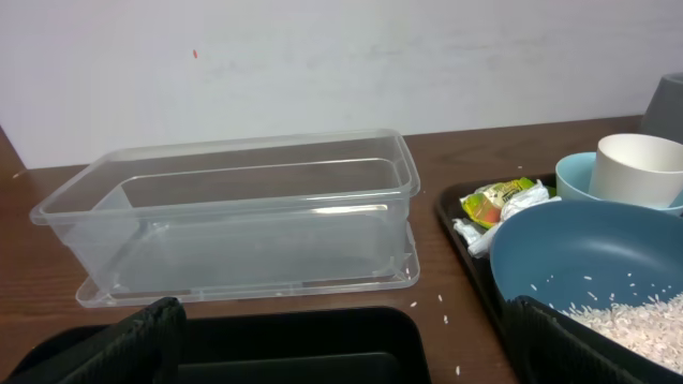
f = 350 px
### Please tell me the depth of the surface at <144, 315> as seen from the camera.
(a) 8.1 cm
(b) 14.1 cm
a

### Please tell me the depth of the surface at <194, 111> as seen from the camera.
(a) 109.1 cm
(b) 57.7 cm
b

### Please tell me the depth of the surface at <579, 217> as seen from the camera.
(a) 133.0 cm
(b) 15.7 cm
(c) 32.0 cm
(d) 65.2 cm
c

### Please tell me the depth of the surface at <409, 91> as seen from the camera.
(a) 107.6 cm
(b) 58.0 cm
b

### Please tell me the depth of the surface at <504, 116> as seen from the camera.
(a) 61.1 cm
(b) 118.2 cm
a

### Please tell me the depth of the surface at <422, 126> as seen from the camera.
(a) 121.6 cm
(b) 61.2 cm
b

